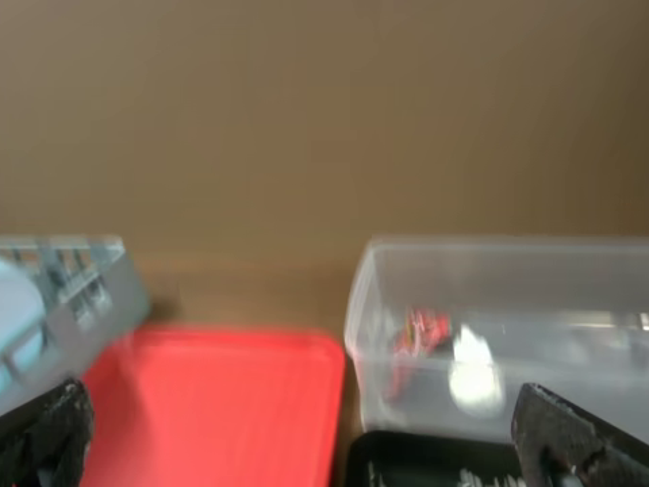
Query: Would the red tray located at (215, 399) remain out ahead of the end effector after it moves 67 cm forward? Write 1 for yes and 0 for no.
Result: 0
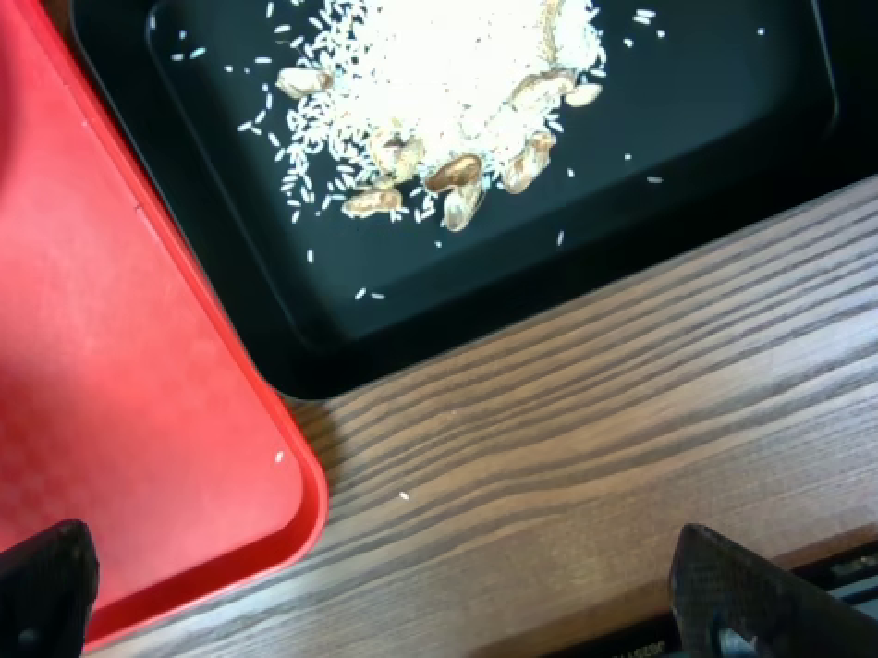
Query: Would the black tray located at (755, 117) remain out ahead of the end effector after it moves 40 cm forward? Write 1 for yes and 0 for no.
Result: 0
